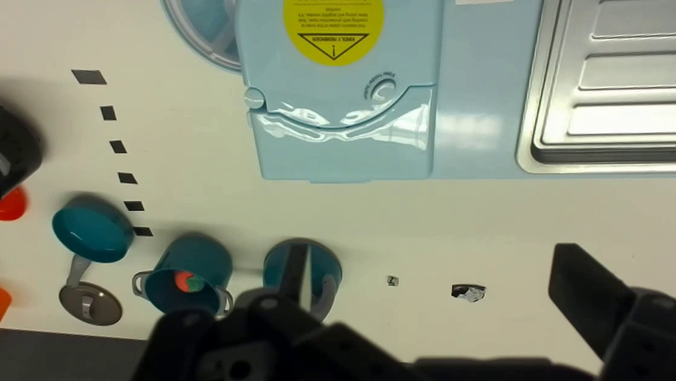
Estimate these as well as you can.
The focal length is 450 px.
**Question:** Quick one: the black vessel at <7, 135> nearer the lens than point <615, 87>?
**Answer:** no

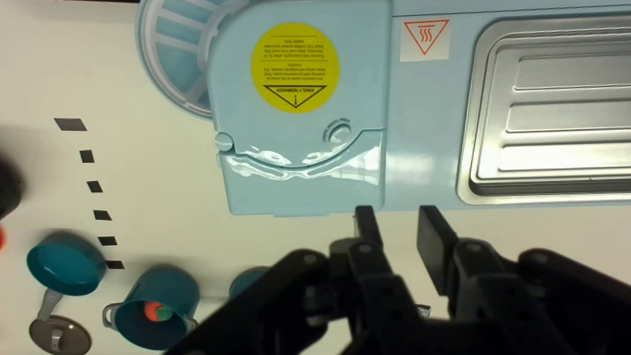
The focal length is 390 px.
**Question:** Quick one: point <456, 203> nearer the lens than the round yellow label at <295, 69>?
**Answer:** no

